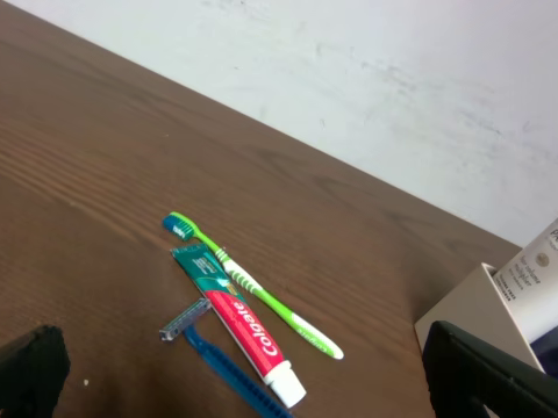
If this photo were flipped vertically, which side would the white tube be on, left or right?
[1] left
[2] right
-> [2] right
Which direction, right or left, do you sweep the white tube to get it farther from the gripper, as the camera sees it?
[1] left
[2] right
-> [2] right
